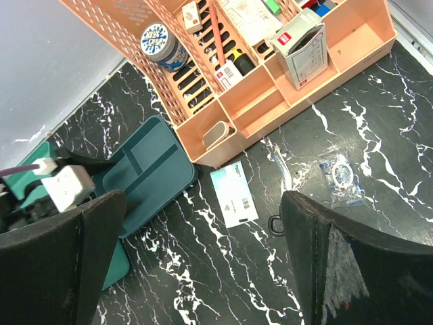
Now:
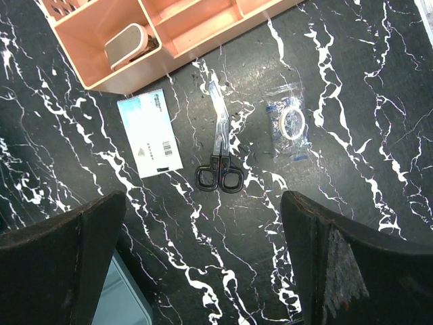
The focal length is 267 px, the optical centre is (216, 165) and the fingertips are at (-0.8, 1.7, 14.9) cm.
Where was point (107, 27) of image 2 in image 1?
[204, 126]
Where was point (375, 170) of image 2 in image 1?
out of view
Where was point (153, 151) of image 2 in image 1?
[236, 206]
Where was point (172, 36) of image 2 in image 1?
[245, 125]
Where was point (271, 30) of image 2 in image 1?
[315, 111]
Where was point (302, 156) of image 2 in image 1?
[356, 201]
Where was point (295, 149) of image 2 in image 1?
[349, 195]
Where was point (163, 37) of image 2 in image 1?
[239, 126]
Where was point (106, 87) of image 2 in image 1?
[203, 161]
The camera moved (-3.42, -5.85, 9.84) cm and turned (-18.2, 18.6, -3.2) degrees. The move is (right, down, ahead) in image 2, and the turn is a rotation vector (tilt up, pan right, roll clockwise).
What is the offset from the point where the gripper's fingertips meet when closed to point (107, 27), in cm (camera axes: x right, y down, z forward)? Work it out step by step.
In image 1: (204, 126)
Lens distortion: small
Without the rotation = (204, 126) rotated by (18.2, -18.6, 3.2) degrees = (111, 21)
Disparity in y = 21 - 27 = -6 px, too small to triangulate
Estimated depth ≈ 27.9 cm
Right of the camera = (x - centre x) × depth / focal length = (107 - 216) × 27.9 / 267 = -11.4 cm
Down from the camera = (y - centre y) × depth / focal length = (27 - 165) × 27.9 / 267 = -14.4 cm
Offset = (right, down, depth) - fingertips = (-11.4, -14.4, 27.9) - (-0.8, 1.7, 14.9) = (-10.6, -16.1, 13.0) cm
Would the fingertips close on that exact spot? no
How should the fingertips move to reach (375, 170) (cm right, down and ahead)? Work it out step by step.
In image 1: out of view, so can't triangulate
Estimated depth ≈ 32.2 cm
Right of the camera ≈ 19.4 cm
Down from the camera ≈ 0.6 cm
Offset = (right, down, depth) - fingertips = (19.4, 0.6, 32.2) - (-0.8, 1.7, 14.9) = (20.2, -1.1, 17.3) cm
Would the fingertips close on that exact spot? no
